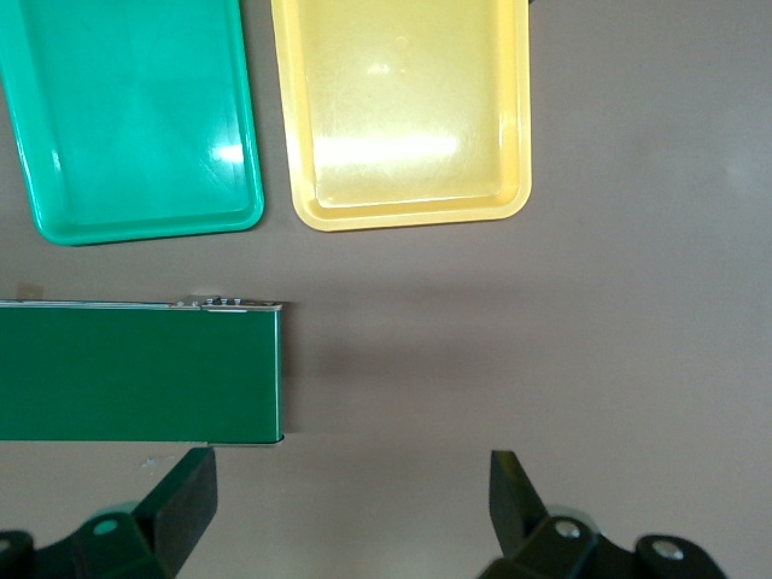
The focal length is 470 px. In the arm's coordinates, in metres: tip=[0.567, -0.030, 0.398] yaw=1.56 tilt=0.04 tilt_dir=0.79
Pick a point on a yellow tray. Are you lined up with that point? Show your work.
Yellow tray: at (405, 115)
Where the gripper would land: (366, 293)
Offset right in the picture ≈ 0.048 m
Offset up in the picture ≈ 0.202 m
Picture right, in the arm's axes = (cos(yaw), sin(yaw)) = (cos(1.56), sin(1.56)) = (0.011, 1.000)
Picture up, in the arm's axes = (-sin(yaw), cos(yaw)) = (-1.000, 0.011)
Move = offset right × picture right + offset up × picture up = 0.048 × (0.011, 1.000) + 0.202 × (-1.000, 0.011) = (-0.201, 0.050) m
Goal = tip + move = (0.567, -0.030) + (-0.201, 0.050) = (0.366, 0.020) m
Distance to move = √((-0.201)² + 0.050²) = 0.207 m
Lined up (within 0.02 m)? 0.207 ≥ 0.02, so no
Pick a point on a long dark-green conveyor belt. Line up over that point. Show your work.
Long dark-green conveyor belt: at (134, 375)
Where the gripper would land: (366, 293)
Offset right in the picture ≈ -0.248 m
Offset up in the picture ≈ -0.076 m
Picture right, in the arm's axes = (cos(yaw), sin(yaw)) = (cos(1.56), sin(1.56)) = (0.011, 1.000)
Picture up, in the arm's axes = (-sin(yaw), cos(yaw)) = (-1.000, 0.011)
Move = offset right × picture right + offset up × picture up = -0.248 × (0.011, 1.000) + (-0.076) × (-1.000, 0.011) = (0.073, -0.249) m
Goal = tip + move = (0.567, -0.030) + (0.073, -0.249) = (0.640, -0.279) m
Distance to move = √(0.073² + (-0.249)²) = 0.259 m
Lined up to begin with (within 0.02 m)? 0.259 ≥ 0.02, so no
